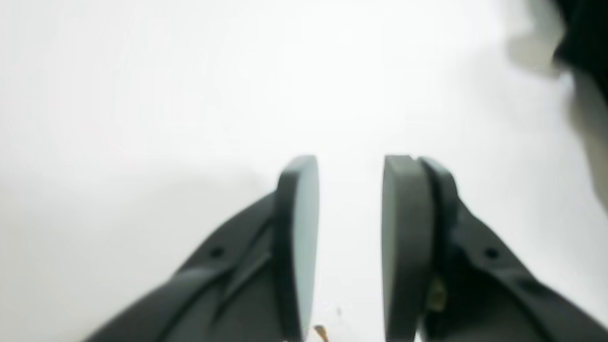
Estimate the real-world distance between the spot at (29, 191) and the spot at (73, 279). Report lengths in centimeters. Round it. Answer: Roughly 5 cm.
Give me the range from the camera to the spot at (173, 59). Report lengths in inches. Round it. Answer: Roughly 9 in.
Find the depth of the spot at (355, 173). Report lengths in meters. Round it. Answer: Roughly 0.19 m.
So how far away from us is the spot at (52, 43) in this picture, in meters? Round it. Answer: Roughly 0.24 m.
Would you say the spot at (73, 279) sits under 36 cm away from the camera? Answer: Yep.
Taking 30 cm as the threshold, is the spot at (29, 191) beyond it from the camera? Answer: Nope.
